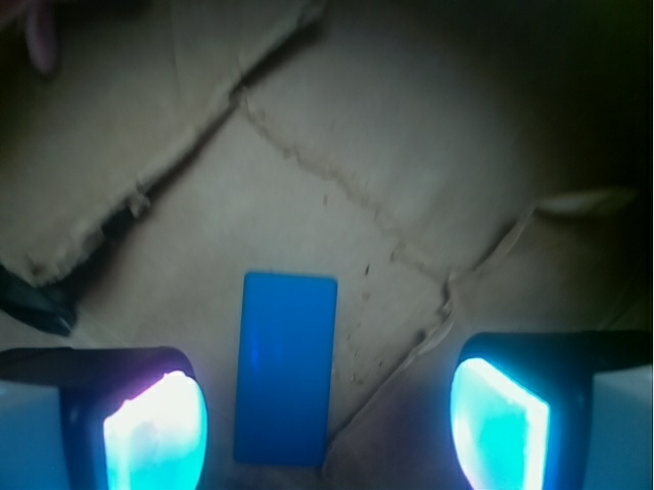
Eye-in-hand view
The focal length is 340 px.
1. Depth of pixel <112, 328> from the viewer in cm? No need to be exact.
11 cm, roughly.
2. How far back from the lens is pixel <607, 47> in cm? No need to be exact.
Pixel <607, 47> sits about 12 cm away.
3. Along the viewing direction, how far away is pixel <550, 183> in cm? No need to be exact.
The depth is 12 cm.
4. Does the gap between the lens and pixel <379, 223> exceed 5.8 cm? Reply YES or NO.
YES
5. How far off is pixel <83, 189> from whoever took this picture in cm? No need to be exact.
Somewhere near 11 cm.
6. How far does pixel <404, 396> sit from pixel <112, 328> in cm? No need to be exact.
Looks like 10 cm.
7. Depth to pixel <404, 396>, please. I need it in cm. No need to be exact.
Roughly 12 cm from the viewpoint.
